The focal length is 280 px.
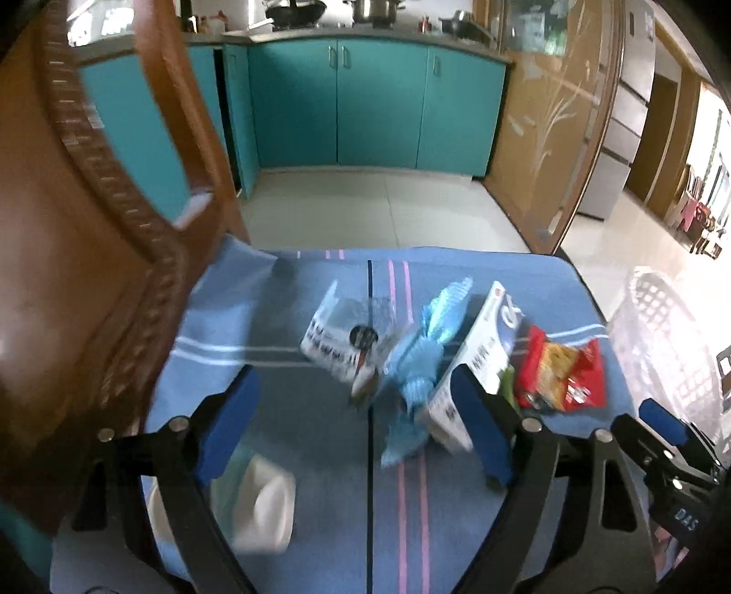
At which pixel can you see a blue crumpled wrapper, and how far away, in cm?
[421,357], 18.4 cm

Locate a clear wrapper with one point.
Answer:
(341, 334)

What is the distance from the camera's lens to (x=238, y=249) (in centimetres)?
24.1

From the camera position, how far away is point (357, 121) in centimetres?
119.4

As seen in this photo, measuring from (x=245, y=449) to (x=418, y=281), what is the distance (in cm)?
20.7

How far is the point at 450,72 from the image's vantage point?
975mm

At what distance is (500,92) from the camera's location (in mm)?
1016

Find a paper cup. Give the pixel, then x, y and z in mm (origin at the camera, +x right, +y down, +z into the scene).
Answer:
(265,507), at (-43, 103, 102)

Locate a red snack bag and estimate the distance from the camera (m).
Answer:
(562, 375), 0.172 m

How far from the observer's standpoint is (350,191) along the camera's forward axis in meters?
1.286

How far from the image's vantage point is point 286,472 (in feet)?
0.507

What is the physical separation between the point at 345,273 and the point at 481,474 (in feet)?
0.693

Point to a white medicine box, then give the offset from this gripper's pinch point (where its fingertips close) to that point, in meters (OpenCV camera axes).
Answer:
[484,347], offset (0.091, 0.002, 0.049)

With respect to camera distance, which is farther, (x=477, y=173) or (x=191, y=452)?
(x=477, y=173)

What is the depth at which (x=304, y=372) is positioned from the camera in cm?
20.7

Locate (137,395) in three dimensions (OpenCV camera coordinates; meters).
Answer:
(-0.120, 0.055, 0.113)

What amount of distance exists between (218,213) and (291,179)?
1261 millimetres

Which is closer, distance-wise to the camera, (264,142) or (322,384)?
(322,384)

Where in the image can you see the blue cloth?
(320, 539)

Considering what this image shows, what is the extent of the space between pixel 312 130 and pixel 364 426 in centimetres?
139.7

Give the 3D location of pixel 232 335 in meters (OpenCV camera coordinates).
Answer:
(-0.106, 0.035, 0.228)

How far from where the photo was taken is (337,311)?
0.578 ft

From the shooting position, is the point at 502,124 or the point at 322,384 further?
the point at 502,124
